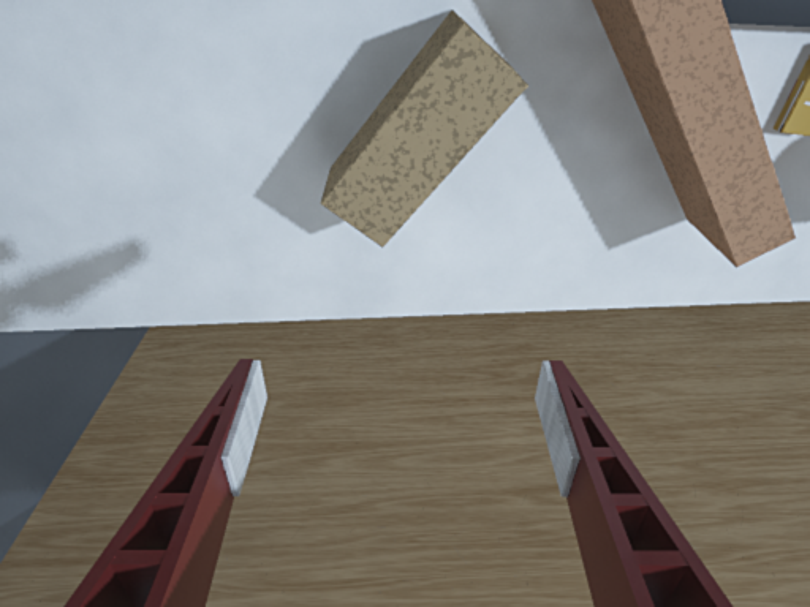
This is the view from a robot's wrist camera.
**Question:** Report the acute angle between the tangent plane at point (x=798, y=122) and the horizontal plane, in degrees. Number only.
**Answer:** 1

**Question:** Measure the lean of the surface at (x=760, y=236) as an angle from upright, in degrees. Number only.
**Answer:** 90

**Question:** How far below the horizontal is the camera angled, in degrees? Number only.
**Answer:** 56

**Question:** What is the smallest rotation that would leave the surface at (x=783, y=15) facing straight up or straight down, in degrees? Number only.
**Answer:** 0

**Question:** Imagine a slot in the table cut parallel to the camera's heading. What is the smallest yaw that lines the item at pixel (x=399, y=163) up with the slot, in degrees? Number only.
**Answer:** 41

